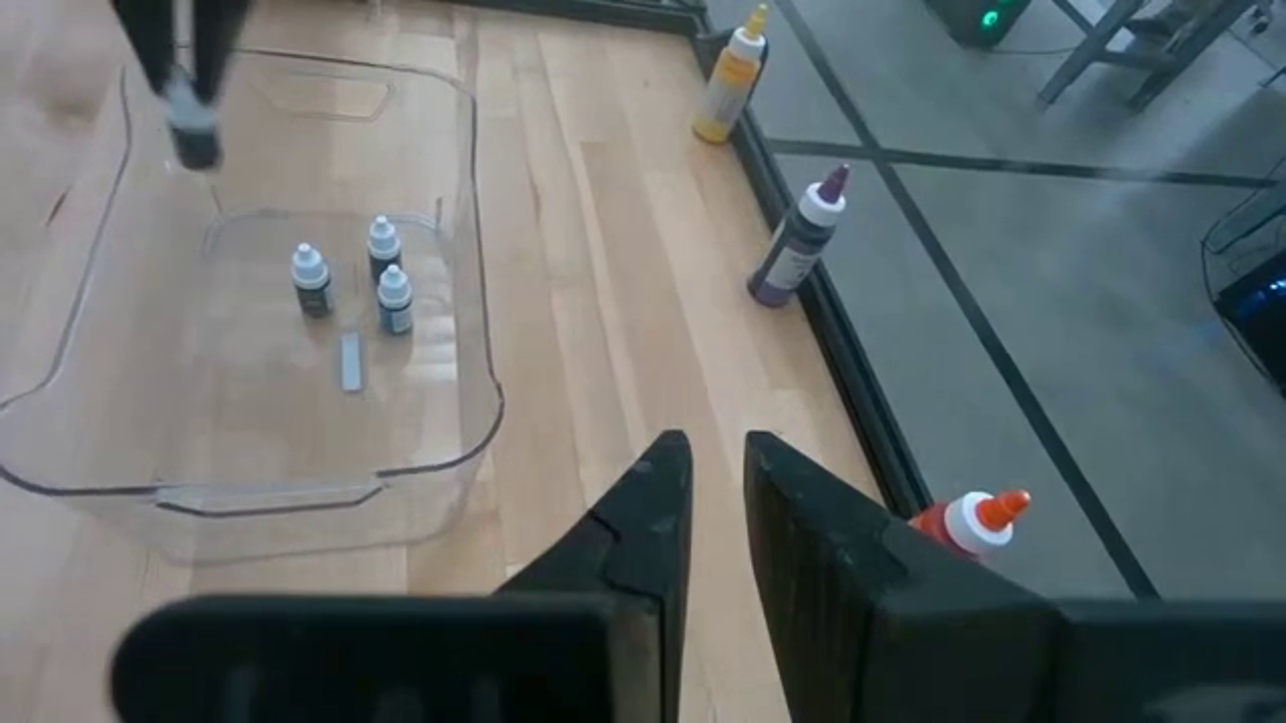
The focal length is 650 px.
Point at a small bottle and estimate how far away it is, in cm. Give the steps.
Position in the image: (967, 523)
Opposite edges: (965, 494), (985, 553)
Span in the image = √((985 - 965)² + (553 - 494)²) = 62 px
Real span ≈ 2.8 cm
Distance = focal length · real span / span in the image = 650 · 2.8 / 62 = 29.4 cm
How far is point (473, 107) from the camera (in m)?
0.529
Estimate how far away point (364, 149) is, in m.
0.474
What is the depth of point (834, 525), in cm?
7.1
